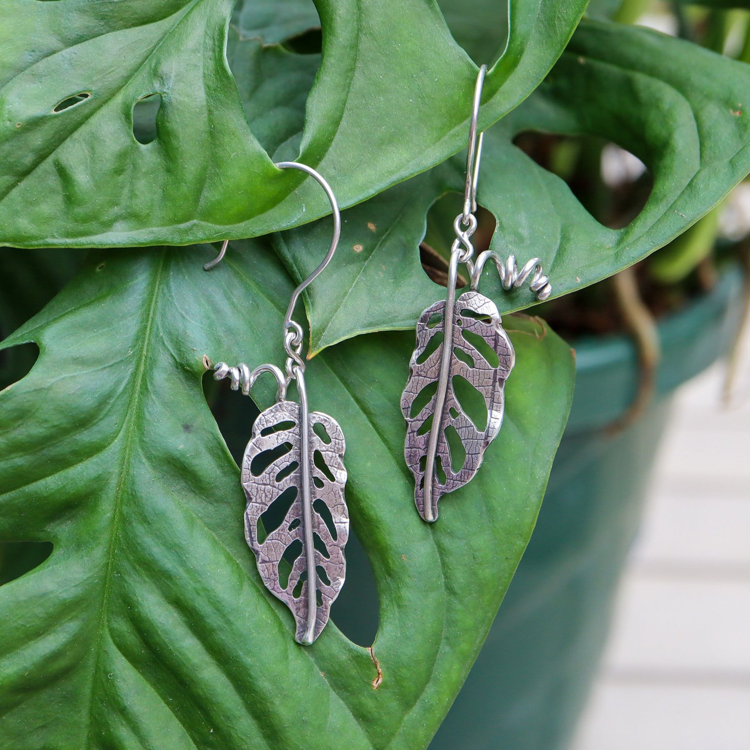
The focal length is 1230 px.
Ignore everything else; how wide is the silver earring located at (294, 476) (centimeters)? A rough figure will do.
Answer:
I'd say 1 cm.
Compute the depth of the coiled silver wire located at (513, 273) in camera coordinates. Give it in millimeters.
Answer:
Around 135 mm.
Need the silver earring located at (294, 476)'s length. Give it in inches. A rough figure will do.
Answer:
2 in, roughly.
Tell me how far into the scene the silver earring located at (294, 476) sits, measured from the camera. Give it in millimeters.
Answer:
It's roughly 141 mm from the lens.
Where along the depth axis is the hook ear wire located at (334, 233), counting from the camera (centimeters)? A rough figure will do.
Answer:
It's 13 cm away.
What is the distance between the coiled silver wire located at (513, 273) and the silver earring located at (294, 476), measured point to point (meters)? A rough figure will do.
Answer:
It comes to 0.03 m.
